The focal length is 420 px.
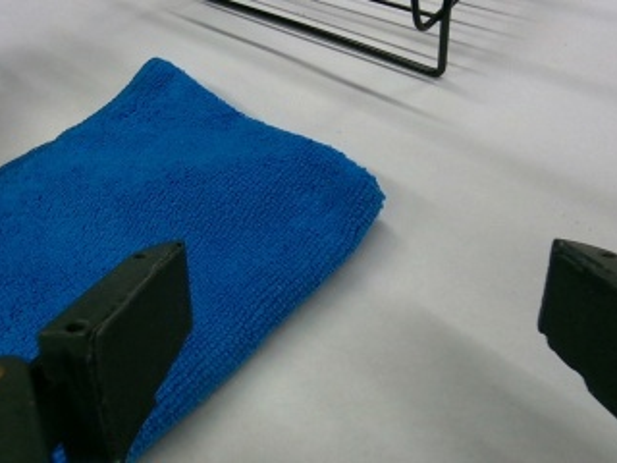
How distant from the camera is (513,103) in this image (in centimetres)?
19.1

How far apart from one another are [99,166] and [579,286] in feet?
0.655

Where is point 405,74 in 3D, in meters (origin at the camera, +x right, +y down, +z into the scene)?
(0.051, -0.083, 0.218)

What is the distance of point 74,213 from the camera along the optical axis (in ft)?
0.618

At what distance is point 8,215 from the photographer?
7.61 inches

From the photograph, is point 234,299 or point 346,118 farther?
point 346,118

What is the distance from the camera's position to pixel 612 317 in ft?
0.236

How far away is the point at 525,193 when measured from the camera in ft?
0.530

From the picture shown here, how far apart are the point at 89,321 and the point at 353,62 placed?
0.208m

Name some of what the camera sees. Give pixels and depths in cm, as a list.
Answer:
- cloth [160,203]: 18.1 cm
- rack [442,47]: 19.7 cm

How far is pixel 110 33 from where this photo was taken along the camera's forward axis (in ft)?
0.997

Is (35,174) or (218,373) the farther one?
(35,174)

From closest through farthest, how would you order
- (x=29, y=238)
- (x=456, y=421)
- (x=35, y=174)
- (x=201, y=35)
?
(x=456, y=421) < (x=29, y=238) < (x=35, y=174) < (x=201, y=35)

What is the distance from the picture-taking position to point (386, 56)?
225mm

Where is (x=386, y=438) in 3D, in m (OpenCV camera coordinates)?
(0.023, 0.061, 0.122)

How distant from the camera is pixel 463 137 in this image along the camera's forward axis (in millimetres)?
184

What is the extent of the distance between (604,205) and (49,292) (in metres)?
0.215

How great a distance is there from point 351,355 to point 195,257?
2.78 inches
